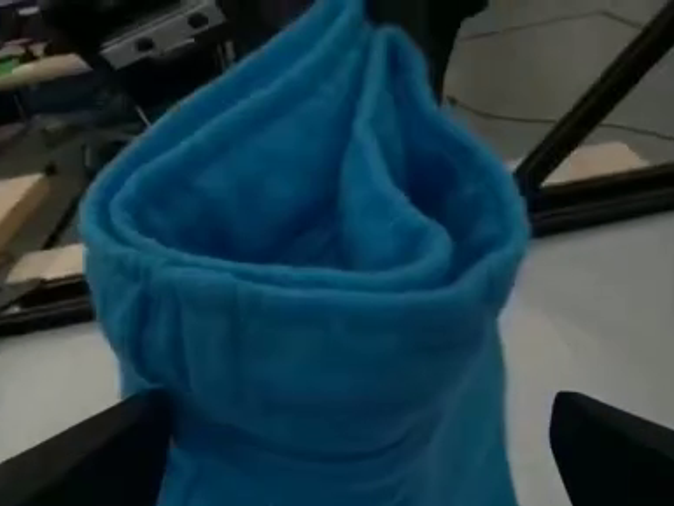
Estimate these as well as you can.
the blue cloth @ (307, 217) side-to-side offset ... Left 0.5 inches.
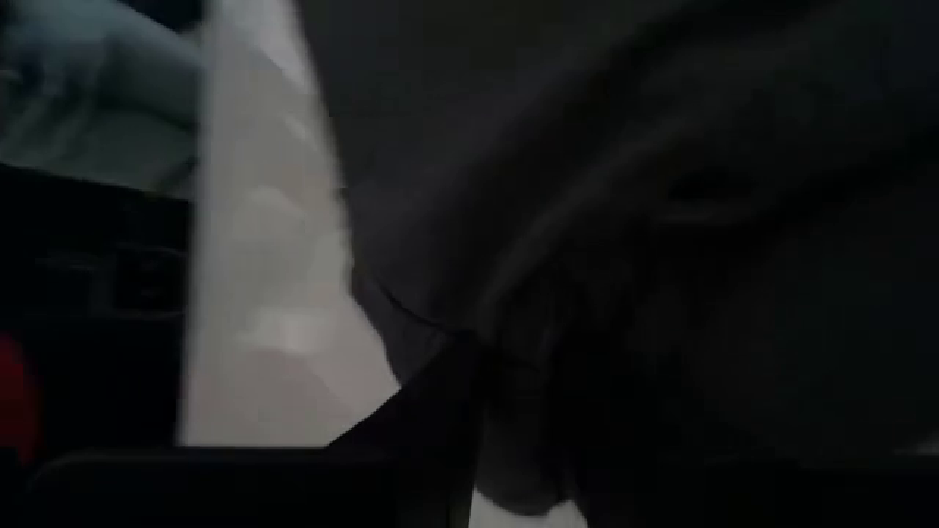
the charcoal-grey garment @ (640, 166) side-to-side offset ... Right 1.2 inches.
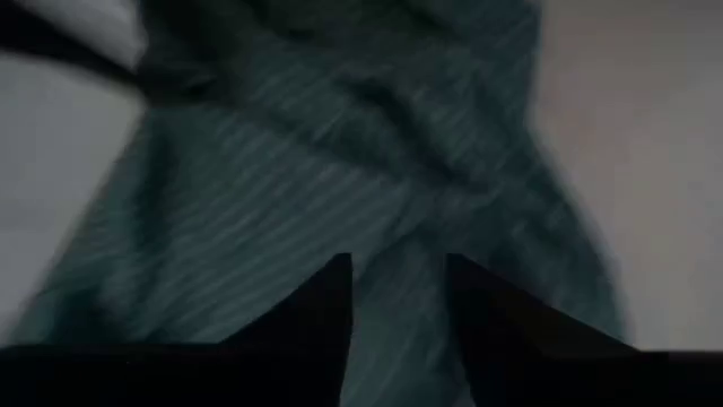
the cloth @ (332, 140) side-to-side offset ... Left 1.0 inches.
